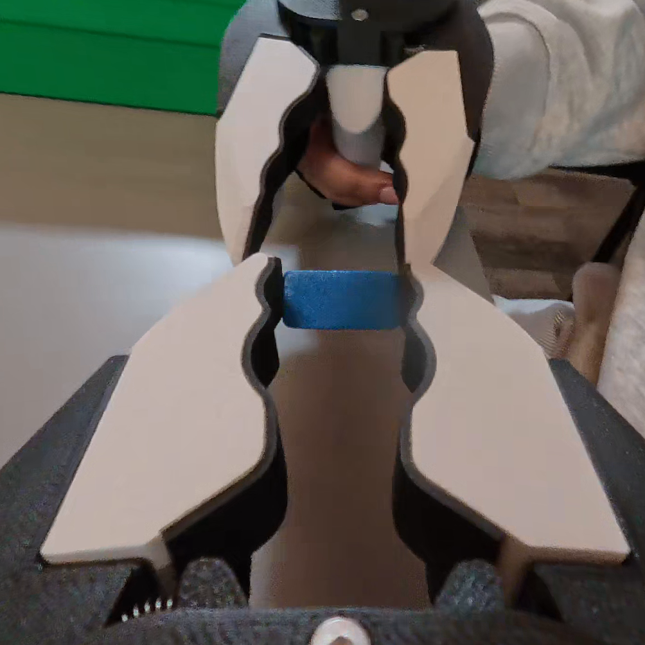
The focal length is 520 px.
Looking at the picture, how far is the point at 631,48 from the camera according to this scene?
0.288m

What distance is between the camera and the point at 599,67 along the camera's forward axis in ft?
0.947

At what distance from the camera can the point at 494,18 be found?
29.4 centimetres

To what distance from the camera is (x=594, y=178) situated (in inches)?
69.09

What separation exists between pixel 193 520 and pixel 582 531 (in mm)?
49

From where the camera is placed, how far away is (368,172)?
24.0 cm

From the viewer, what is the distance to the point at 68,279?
0.841 ft

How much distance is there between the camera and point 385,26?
18.7 centimetres

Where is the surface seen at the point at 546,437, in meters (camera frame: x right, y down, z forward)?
(0.034, 0.017, 0.076)

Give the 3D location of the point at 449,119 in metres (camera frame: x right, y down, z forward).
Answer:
(0.045, -0.071, 0.172)

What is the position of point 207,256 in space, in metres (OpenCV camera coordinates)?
(-0.059, -0.037, 0.275)

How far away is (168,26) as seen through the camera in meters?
0.318

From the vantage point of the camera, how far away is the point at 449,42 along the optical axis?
18.5 centimetres
